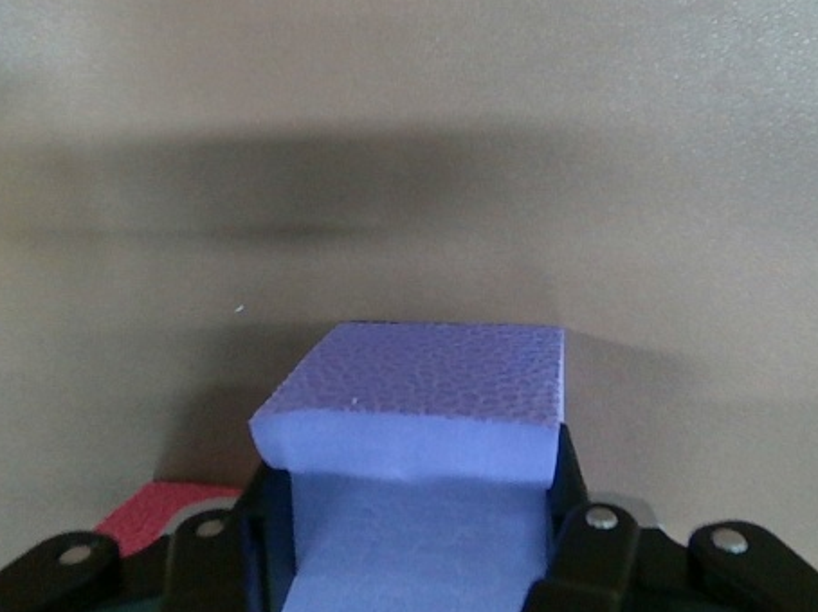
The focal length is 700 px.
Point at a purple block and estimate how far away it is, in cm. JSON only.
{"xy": [390, 400], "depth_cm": 13.6}
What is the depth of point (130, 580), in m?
0.108
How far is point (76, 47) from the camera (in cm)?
19.4
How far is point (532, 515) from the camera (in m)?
0.129
